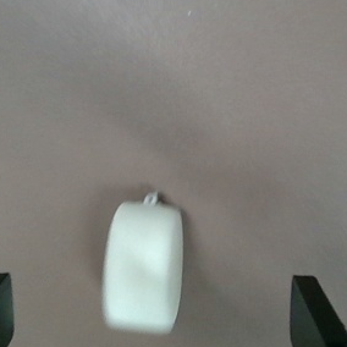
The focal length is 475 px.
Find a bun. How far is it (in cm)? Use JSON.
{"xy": [144, 265], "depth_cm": 22.8}
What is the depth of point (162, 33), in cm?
24.5
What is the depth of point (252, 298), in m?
0.256
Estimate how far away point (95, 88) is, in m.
0.252
